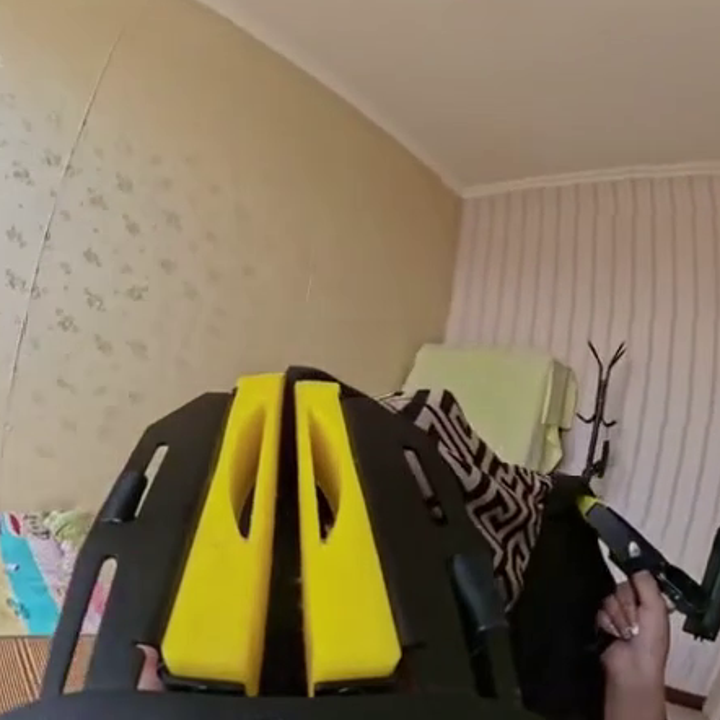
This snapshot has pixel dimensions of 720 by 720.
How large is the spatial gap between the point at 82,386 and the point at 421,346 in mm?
2120

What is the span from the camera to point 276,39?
210.3cm

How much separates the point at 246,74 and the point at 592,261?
221.2 cm

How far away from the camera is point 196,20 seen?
1795 millimetres

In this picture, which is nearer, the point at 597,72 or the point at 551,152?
the point at 597,72

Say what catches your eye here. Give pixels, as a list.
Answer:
- garment (497,502)

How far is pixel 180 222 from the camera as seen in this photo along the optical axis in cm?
185.5

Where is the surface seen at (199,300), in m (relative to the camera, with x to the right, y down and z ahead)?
(-0.710, -0.271, 1.954)

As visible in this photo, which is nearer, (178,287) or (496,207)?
(178,287)

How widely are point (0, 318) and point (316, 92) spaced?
79.49 inches

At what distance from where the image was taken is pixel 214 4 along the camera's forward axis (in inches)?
71.65

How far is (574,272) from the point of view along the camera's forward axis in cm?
268.0

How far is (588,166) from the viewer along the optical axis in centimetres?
267.3

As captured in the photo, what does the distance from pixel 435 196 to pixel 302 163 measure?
1.189 m

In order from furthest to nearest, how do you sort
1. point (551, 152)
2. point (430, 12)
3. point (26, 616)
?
1. point (551, 152)
2. point (430, 12)
3. point (26, 616)

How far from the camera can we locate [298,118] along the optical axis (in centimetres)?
228.6

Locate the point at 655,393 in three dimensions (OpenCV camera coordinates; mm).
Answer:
(1614, 158, 2235)

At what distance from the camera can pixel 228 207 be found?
202.5cm
